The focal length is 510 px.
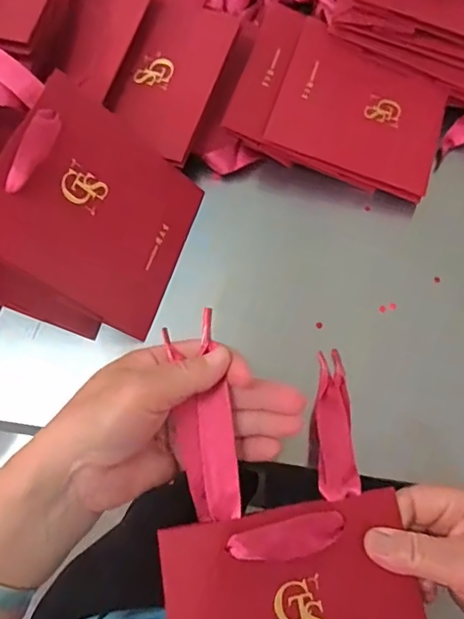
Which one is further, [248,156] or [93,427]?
[248,156]

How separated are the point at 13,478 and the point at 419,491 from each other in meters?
0.23

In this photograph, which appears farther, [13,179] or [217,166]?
[217,166]

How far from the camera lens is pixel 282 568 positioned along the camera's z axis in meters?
0.27

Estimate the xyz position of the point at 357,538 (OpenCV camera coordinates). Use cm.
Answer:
(7.0, 12.7, 28.0)

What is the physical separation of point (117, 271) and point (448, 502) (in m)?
0.26

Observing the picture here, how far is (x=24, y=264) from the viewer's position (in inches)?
12.60

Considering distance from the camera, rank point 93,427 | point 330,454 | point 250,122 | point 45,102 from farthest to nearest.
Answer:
point 250,122 > point 45,102 > point 330,454 > point 93,427

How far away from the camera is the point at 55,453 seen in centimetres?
25.5

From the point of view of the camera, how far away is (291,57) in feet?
1.47

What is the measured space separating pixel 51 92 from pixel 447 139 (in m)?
0.33

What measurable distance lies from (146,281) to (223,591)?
210mm

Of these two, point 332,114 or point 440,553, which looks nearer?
point 440,553

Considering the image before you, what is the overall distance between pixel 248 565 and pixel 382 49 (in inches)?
16.56

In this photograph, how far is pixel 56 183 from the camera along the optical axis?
1.092 feet

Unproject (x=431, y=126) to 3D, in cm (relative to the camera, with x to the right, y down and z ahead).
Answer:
(17.0, -15.6, 44.0)

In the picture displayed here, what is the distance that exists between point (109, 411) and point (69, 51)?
34.0 centimetres

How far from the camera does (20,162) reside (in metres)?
0.32

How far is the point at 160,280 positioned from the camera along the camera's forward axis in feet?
1.25

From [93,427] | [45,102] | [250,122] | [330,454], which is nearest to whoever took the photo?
[93,427]

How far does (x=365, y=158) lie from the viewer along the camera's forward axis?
1.411 ft

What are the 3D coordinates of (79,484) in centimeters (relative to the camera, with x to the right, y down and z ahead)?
(-7.8, 9.0, 25.8)

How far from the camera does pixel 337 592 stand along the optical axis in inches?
10.67
